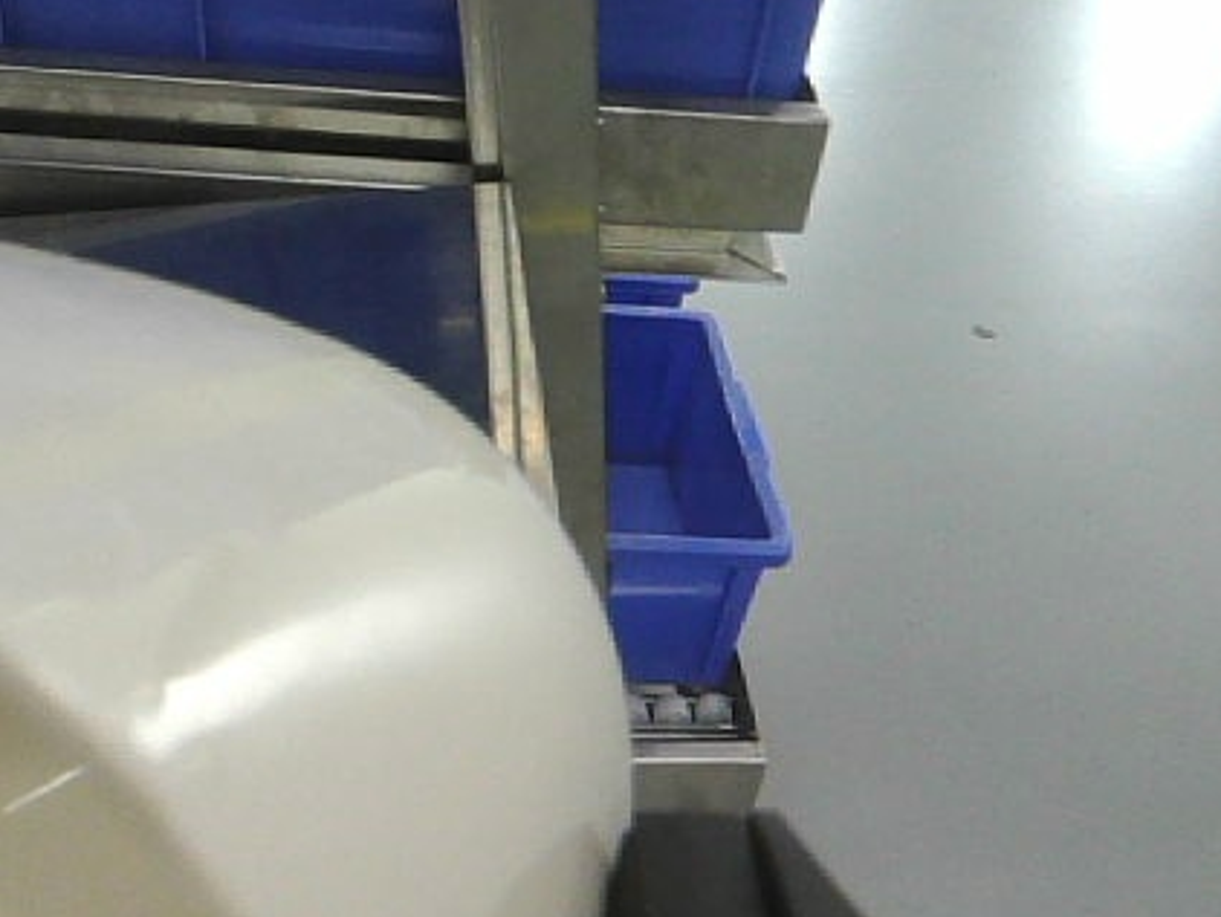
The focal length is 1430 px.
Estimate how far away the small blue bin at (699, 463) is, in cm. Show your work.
Real size: about 37.0 cm
Opposite edges: (695, 311), (706, 687)
Size in the image = sqrt((706 - 695)^2 + (687 - 311)^2) = 376 px
Distance = focal length * real size / size in the image = 1430 * 37.0 / 376 = 140.7 cm
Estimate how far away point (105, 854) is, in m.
0.161
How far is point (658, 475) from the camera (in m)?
1.498
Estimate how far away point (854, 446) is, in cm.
186.8
